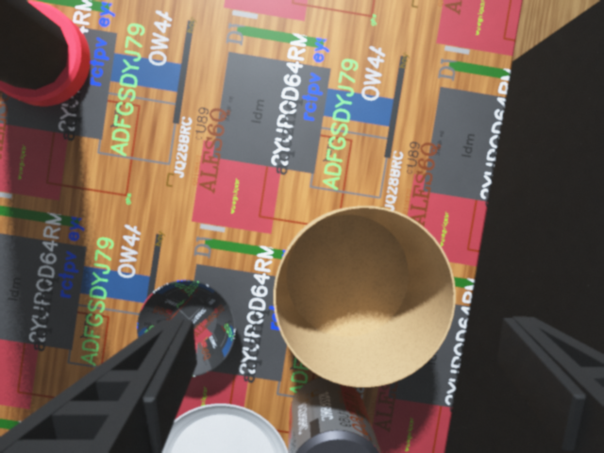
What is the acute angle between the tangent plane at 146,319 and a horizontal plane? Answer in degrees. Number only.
56
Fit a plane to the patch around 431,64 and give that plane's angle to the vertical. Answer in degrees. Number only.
90
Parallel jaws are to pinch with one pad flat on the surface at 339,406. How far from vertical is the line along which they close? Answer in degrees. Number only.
90
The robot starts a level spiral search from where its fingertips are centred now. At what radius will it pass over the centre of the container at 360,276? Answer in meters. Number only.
0.049
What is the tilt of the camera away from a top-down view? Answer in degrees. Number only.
2
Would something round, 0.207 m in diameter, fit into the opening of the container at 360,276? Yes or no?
No.
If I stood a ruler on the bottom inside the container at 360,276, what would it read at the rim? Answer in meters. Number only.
0.102
